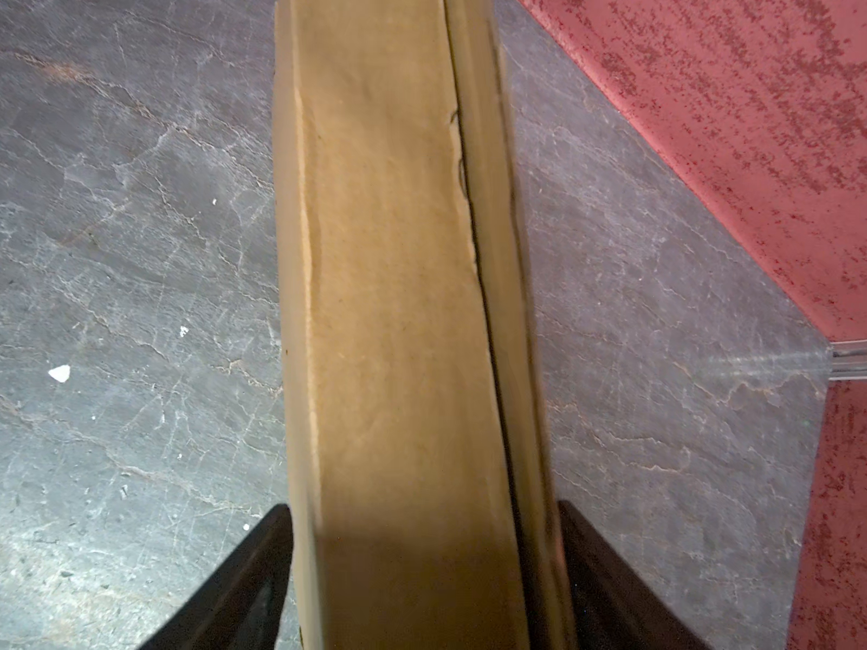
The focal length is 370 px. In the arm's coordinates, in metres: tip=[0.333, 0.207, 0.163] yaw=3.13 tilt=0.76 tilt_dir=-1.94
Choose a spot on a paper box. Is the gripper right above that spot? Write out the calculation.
Paper box: at (385, 338)
Going straight down, the gripper lands at: (410, 524)
Error right in the picture ≈ -0.013 m
Error up in the picture ≈ 0.041 m
Picture right, in the arm's axes = (cos(yaw), sin(yaw)) = (cos(3.13), sin(3.13)) = (-1.000, 0.012)
Picture up, in the arm's axes = (-sin(yaw), cos(yaw)) = (-0.012, -1.000)
Move = error right · picture right + error up · picture up = -0.013 · (-1.000, 0.012) + 0.041 · (-0.012, -1.000) = (0.013, -0.041) m
New position = tip + move = (0.333, 0.207) + (0.013, -0.041) = (0.346, 0.166) m
Length of the move = √(0.013² + (-0.041)²) = 0.043 m
Lined up (within 0.02 m)? 0.043 ≥ 0.02, so no
